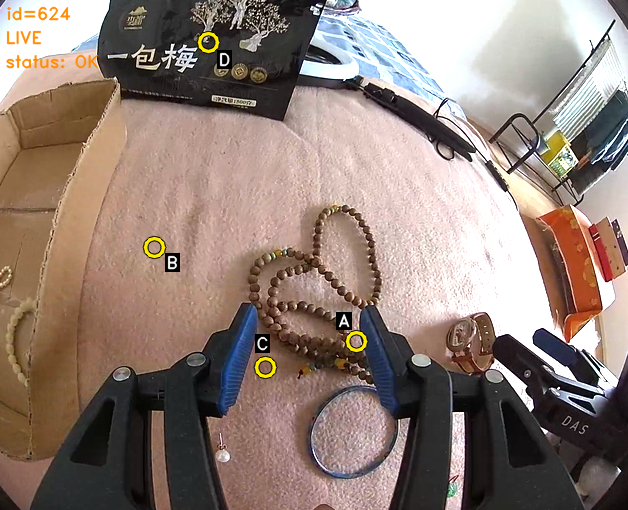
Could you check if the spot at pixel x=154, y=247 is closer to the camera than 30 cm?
yes

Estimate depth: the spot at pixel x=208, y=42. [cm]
17

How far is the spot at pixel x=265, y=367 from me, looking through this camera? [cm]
14

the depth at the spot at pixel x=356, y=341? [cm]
17

